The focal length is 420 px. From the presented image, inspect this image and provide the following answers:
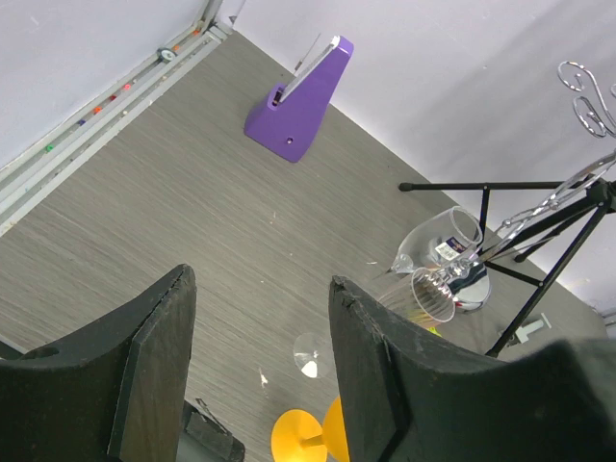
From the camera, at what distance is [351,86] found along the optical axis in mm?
874

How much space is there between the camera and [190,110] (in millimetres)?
638

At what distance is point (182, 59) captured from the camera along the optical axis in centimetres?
72.2

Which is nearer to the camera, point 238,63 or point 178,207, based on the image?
point 178,207

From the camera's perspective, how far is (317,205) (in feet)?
2.283

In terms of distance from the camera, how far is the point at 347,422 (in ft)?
0.354

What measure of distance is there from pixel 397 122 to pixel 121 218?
0.629m

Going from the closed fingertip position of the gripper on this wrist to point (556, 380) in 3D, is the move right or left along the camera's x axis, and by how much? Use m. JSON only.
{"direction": "right", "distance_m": 0.039}

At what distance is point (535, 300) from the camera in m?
0.703

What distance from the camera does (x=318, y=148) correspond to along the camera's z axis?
0.778 metres

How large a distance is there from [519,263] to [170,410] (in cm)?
102.3

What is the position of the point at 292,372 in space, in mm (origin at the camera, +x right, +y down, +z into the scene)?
(-20, 173, 508)

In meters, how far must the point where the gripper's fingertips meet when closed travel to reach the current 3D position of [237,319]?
0.370

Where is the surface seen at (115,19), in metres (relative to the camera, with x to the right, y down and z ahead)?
(-0.248, -0.273, 0.514)

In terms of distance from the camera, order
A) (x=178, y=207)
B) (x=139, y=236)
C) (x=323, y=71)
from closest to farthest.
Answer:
(x=139, y=236), (x=178, y=207), (x=323, y=71)

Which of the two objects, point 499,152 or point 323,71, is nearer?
point 323,71

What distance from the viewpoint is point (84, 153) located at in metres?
0.495

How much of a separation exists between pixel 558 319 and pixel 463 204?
322 mm

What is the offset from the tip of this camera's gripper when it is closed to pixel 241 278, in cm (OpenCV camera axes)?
(-7.1, 4.3, 38.6)

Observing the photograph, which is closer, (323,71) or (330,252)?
(323,71)

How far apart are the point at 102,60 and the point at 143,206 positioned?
0.226 m

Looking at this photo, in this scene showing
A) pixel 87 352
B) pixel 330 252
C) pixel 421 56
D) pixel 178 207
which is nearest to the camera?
pixel 87 352

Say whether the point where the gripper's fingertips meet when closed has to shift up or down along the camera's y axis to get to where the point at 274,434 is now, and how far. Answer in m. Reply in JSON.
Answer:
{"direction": "down", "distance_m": 0.205}

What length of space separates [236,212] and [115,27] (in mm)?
292

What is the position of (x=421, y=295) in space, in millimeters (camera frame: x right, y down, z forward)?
(105, 60, 399)

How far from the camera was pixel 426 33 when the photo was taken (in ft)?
2.547

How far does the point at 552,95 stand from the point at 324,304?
0.590m
